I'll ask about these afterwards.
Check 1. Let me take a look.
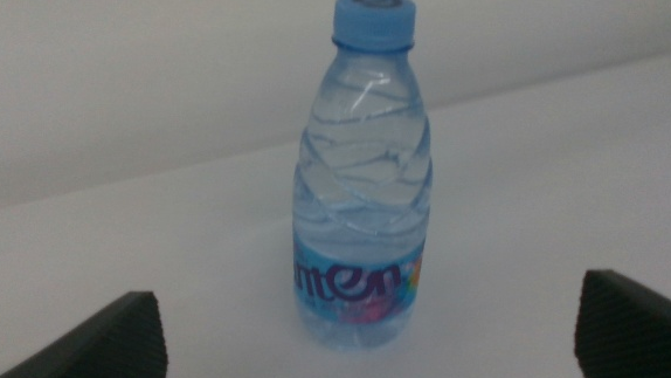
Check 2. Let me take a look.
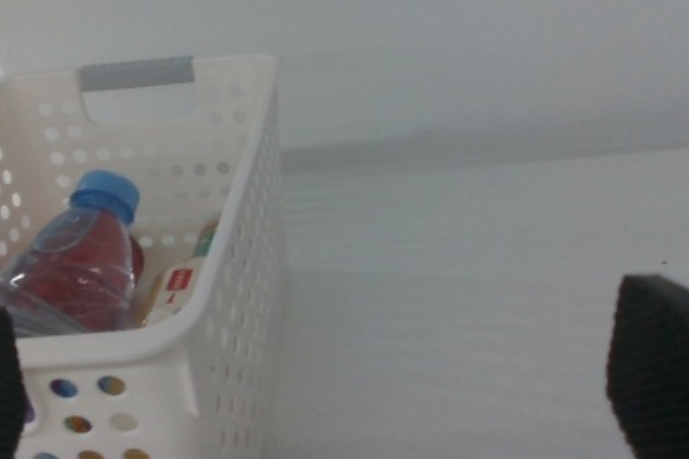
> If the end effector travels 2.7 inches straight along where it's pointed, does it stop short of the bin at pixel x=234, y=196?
Yes
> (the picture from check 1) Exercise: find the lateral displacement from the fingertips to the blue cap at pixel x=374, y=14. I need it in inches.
0.2 right
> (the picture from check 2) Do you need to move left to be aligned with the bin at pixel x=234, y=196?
Yes
